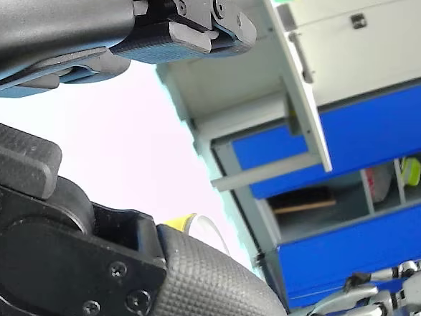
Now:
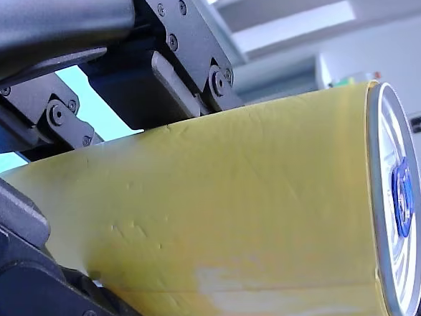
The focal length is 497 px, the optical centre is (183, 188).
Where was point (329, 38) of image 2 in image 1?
out of view
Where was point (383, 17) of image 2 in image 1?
out of view
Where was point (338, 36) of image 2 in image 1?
out of view
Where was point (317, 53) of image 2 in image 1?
out of view
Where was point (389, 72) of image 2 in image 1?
out of view
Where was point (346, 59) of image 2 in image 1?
out of view
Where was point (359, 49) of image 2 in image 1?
out of view
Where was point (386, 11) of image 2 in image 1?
out of view
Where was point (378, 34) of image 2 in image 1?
out of view
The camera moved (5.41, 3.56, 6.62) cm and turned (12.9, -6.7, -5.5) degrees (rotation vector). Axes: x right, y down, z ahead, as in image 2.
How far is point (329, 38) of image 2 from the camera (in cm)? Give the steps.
Match in image 1: out of view, so can't triangulate
Depth ≈ 198.2 cm
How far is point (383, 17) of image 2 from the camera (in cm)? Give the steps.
Match in image 1: out of view, so can't triangulate
Depth ≈ 185.8 cm
